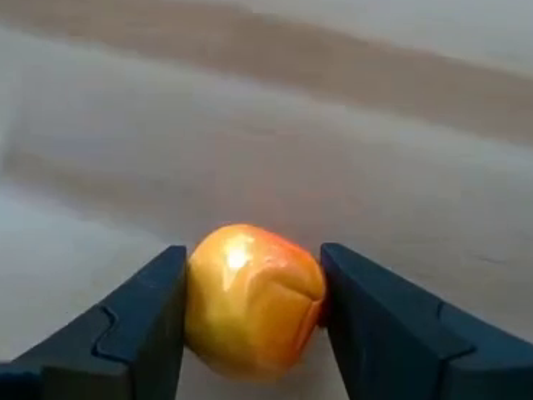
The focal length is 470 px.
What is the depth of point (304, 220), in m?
0.114
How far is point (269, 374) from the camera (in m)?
0.089
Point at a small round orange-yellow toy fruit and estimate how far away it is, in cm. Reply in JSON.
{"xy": [249, 299], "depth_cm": 8.6}
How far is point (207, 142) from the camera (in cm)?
11.9
